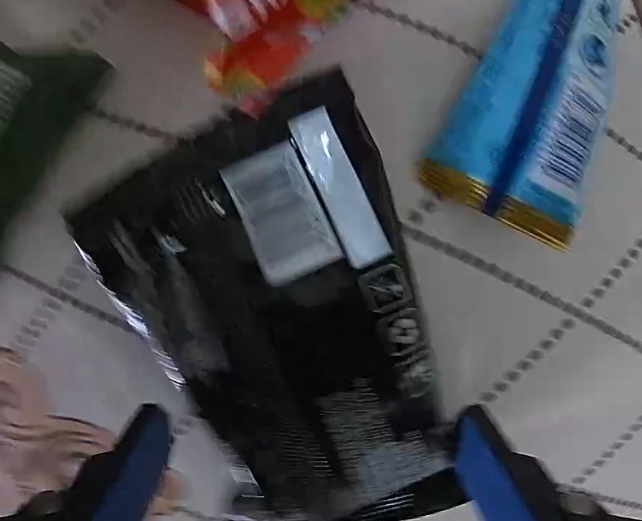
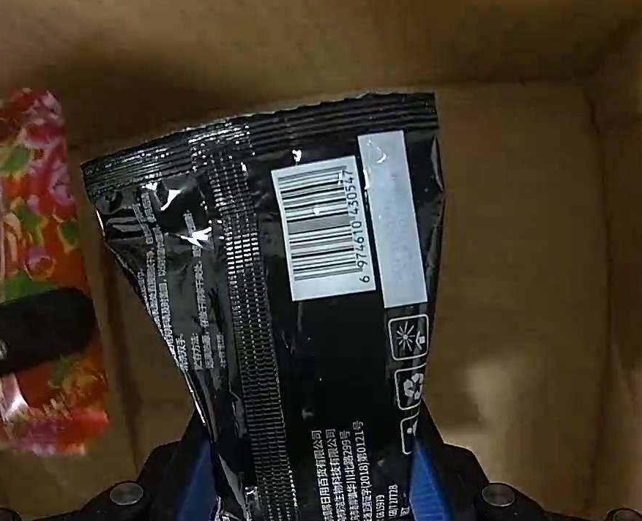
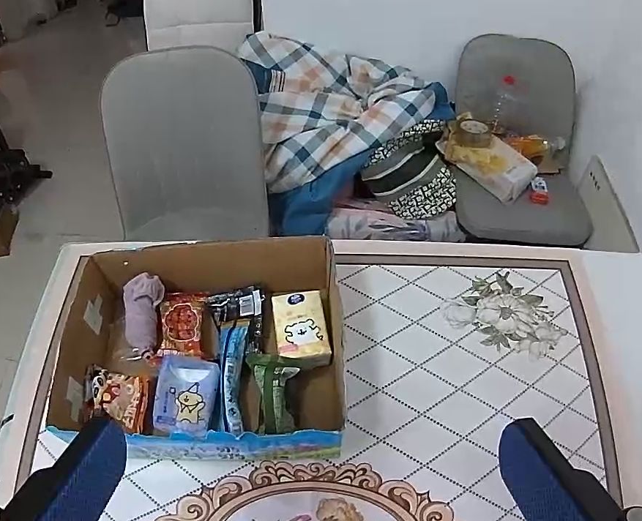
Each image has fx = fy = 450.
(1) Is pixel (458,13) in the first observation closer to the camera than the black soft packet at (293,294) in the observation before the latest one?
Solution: No
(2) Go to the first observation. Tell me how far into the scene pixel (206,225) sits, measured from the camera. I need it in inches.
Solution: 4
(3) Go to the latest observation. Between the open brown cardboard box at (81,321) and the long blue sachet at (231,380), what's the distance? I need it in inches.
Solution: 8
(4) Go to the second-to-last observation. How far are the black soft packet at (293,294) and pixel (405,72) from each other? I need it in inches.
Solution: 3
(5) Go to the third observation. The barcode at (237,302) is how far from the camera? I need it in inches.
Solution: 24
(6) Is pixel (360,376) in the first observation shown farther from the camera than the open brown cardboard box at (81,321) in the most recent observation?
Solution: No
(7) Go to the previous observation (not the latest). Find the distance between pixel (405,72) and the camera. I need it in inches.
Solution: 4
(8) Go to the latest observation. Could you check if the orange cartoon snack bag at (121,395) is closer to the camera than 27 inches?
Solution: Yes
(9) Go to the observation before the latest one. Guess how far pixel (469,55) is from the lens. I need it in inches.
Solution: 4
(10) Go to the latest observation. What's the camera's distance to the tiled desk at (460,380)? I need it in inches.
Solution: 22
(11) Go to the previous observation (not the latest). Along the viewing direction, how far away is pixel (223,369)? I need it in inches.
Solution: 3
